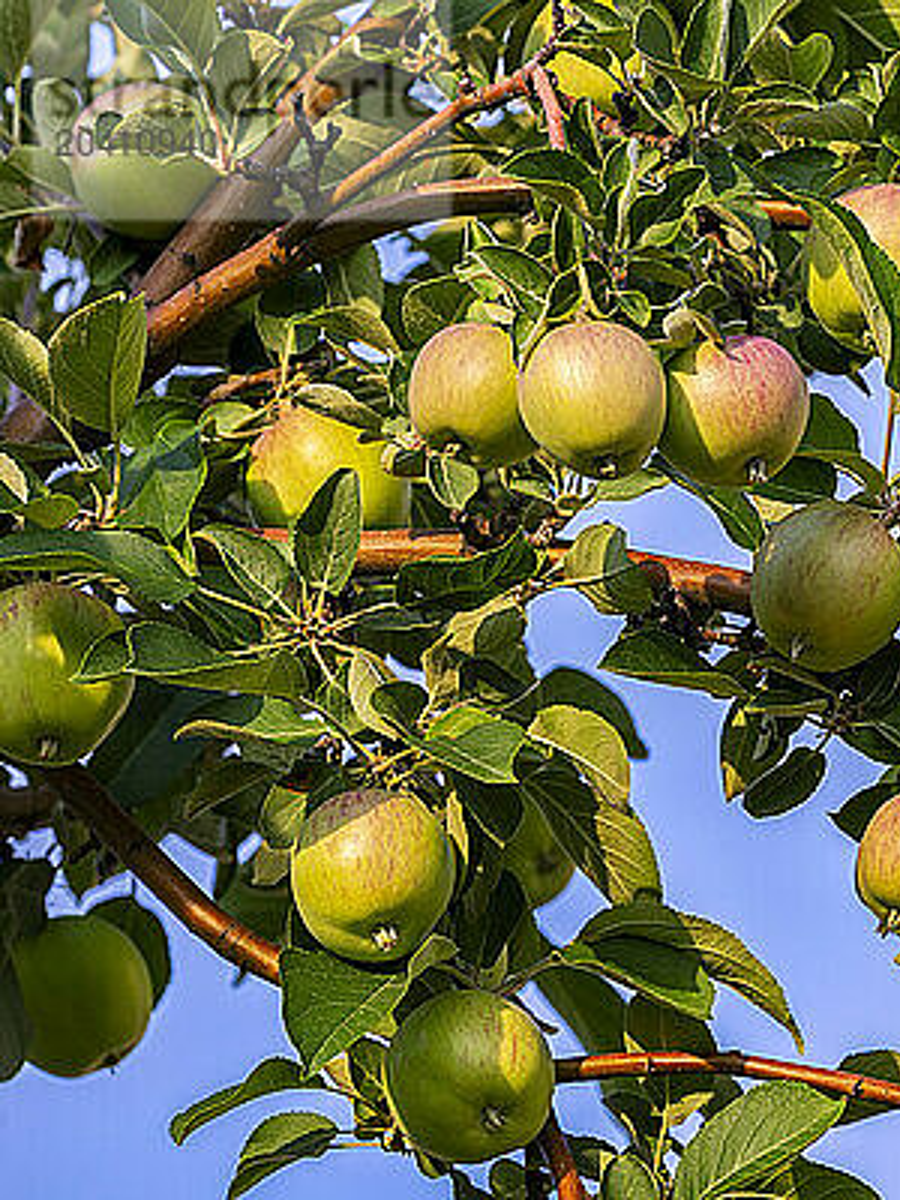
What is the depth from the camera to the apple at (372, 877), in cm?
346.5
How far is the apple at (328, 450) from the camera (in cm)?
368.3
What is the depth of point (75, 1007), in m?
3.850
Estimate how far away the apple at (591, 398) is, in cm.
341.0
